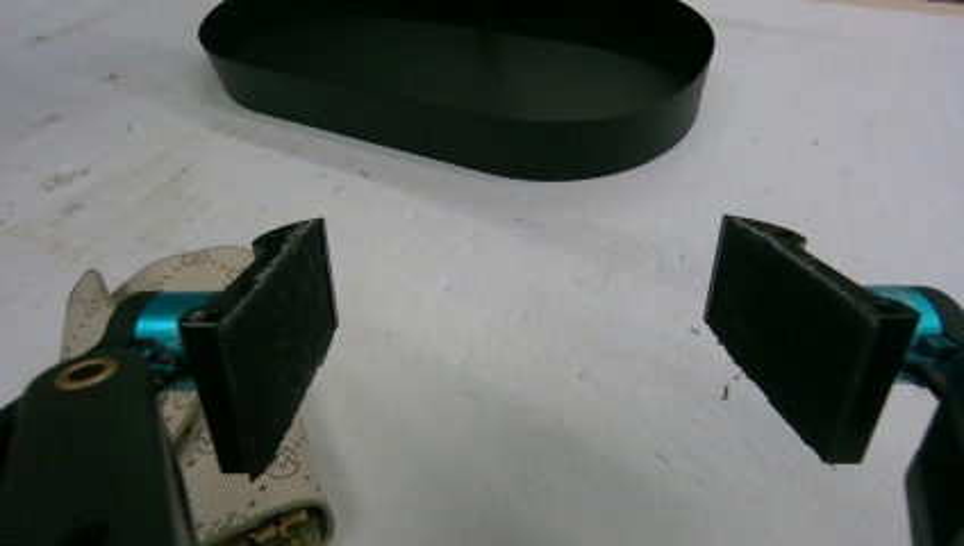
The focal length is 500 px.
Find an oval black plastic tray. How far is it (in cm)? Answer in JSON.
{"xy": [519, 89], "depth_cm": 27.0}
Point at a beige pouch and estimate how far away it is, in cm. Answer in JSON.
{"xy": [269, 510], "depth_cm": 11.1}
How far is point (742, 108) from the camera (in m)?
0.244
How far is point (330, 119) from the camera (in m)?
0.249
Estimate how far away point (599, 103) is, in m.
0.255
